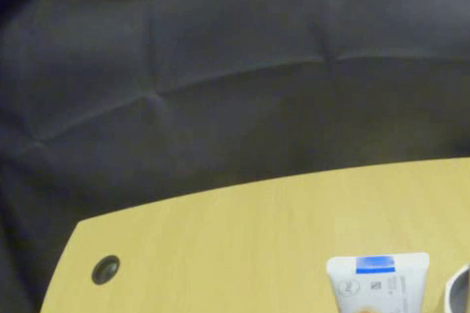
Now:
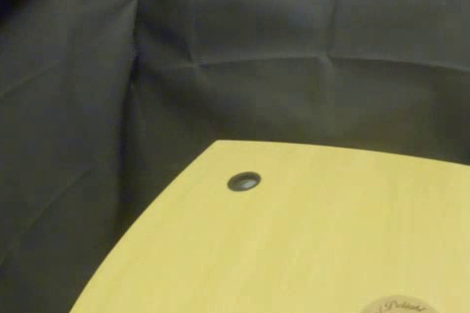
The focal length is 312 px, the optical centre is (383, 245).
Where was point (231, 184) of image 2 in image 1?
[95, 275]
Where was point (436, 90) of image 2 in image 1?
[281, 91]
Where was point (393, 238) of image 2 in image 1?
[258, 298]
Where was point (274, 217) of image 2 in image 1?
[138, 305]
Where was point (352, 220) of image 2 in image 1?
[211, 288]
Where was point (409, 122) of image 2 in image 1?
[264, 136]
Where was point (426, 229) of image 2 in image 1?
[293, 274]
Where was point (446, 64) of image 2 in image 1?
[284, 60]
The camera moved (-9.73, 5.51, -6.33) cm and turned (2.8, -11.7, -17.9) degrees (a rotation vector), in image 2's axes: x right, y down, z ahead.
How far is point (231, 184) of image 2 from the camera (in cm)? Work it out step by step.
Match in image 1: (95, 275)
Lens distortion: too large to triangulate
Depth by eye ≈ 44.8 cm
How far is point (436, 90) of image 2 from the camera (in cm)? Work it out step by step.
Match in image 1: (281, 91)
Lens distortion: too large to triangulate
Depth by eye ≈ 59.9 cm
